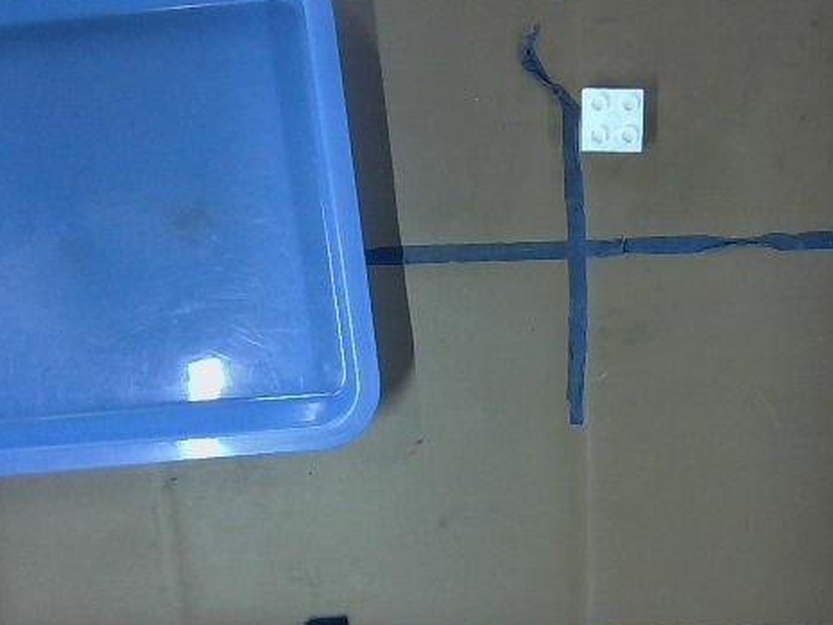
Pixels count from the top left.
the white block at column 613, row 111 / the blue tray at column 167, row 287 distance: 265 millimeters
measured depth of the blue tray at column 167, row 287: 467 millimeters
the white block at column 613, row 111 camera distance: 429 millimeters
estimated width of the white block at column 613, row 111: 32 millimeters
